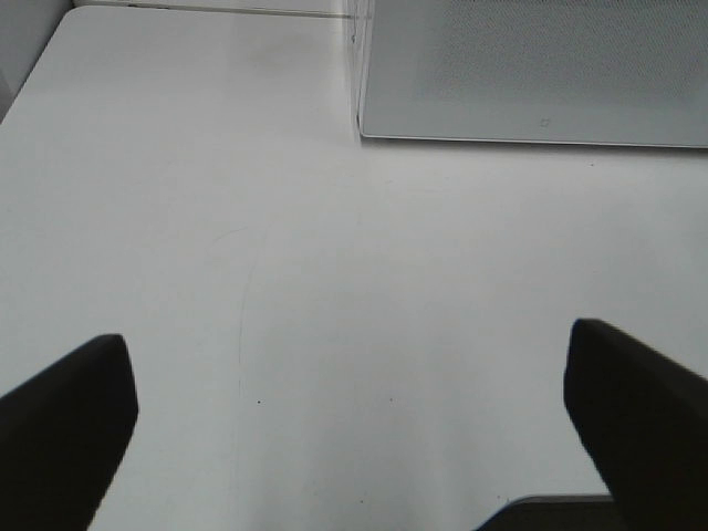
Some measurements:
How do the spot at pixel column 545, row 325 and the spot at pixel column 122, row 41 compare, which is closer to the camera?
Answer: the spot at pixel column 545, row 325
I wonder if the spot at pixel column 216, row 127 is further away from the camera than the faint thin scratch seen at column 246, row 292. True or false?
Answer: true
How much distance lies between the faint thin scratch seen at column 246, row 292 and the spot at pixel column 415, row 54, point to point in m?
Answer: 0.246 meters
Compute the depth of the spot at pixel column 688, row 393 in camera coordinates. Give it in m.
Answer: 0.087 meters
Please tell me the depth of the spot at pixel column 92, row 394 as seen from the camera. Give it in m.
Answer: 0.103 meters
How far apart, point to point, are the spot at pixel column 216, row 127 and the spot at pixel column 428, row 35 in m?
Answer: 0.233 meters
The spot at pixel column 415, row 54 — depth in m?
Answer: 0.469 meters
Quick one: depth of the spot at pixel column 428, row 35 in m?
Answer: 0.456 meters
